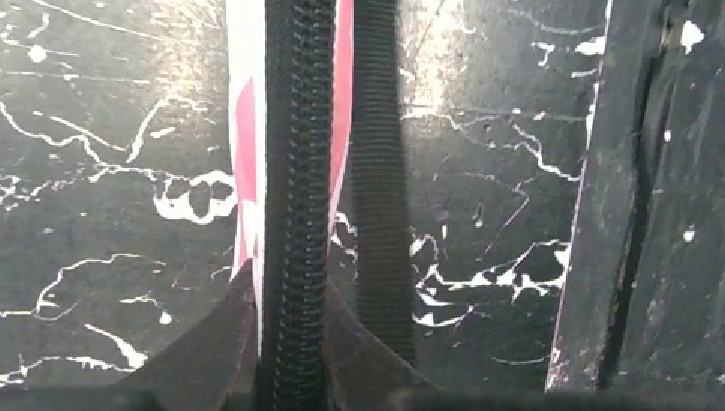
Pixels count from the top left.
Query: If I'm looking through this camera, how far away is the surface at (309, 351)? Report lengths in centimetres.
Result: 9.0 centimeters
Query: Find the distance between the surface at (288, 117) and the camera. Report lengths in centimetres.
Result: 8.0 centimeters
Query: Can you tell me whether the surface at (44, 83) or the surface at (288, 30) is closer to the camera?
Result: the surface at (288, 30)
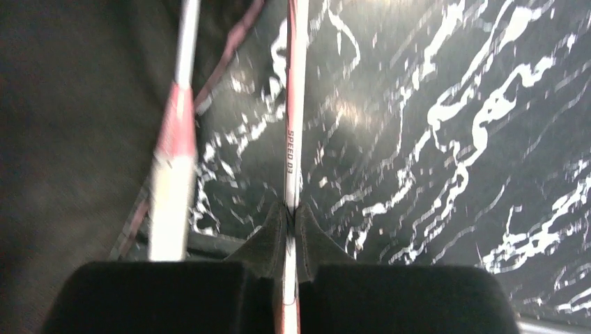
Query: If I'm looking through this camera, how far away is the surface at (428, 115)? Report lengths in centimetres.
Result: 23.8 centimeters
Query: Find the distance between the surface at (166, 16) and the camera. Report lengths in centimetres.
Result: 16.5 centimeters
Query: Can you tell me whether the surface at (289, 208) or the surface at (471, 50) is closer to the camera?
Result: the surface at (289, 208)
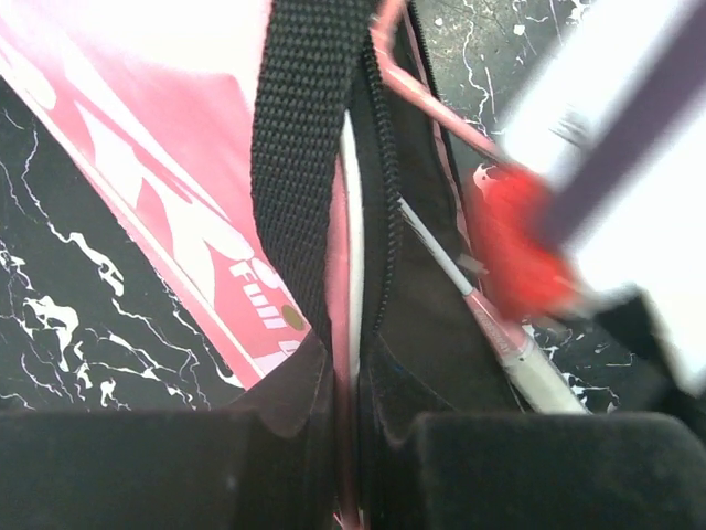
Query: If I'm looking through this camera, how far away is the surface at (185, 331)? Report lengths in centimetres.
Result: 33.6 centimeters
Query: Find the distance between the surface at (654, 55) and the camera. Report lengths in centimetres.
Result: 6.7 centimeters
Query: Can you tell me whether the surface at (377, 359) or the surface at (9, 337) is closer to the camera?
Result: the surface at (377, 359)
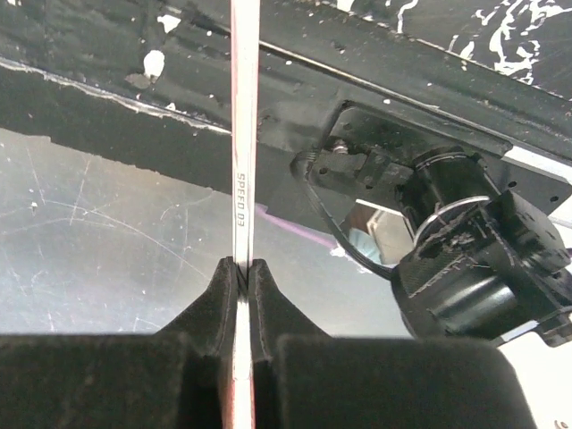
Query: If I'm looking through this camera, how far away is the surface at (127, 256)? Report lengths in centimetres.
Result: 36.6 centimeters
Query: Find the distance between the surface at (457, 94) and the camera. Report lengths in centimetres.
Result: 27.1 centimeters
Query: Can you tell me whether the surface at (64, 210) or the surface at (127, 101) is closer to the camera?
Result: the surface at (127, 101)
